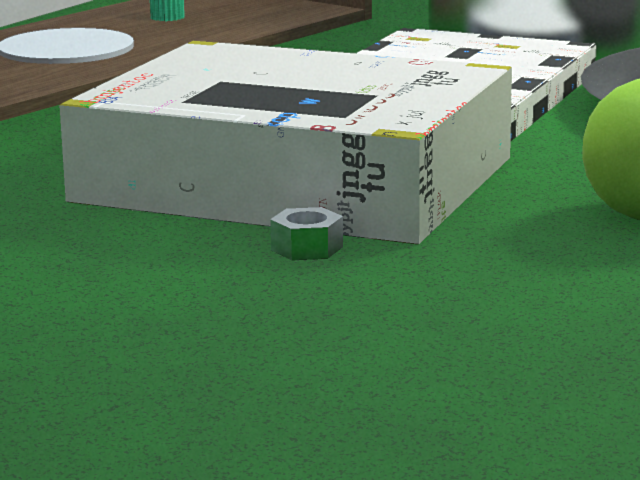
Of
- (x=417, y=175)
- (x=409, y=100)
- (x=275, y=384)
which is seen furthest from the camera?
(x=409, y=100)

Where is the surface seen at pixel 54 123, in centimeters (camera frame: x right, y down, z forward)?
(-17.1, -7.5, 113.3)

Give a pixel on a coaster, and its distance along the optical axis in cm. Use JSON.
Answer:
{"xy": [66, 45], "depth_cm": 128.7}

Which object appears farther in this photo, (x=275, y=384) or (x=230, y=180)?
(x=230, y=180)

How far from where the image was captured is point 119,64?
4.086 feet

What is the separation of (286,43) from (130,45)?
126mm

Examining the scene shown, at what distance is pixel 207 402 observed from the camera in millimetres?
721

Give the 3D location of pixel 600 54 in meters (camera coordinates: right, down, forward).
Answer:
(0.202, -0.133, 1.262)

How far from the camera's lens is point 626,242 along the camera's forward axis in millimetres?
901

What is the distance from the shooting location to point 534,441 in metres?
0.683

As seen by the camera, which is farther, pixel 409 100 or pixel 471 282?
pixel 409 100

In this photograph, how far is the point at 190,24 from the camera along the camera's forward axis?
1368 mm

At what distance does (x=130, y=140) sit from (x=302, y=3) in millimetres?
519

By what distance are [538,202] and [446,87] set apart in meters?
0.083

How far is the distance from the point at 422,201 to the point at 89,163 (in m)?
0.191

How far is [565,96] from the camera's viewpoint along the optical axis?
1.178m

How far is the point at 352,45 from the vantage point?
1332 millimetres

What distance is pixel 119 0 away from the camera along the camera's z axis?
4.940 feet
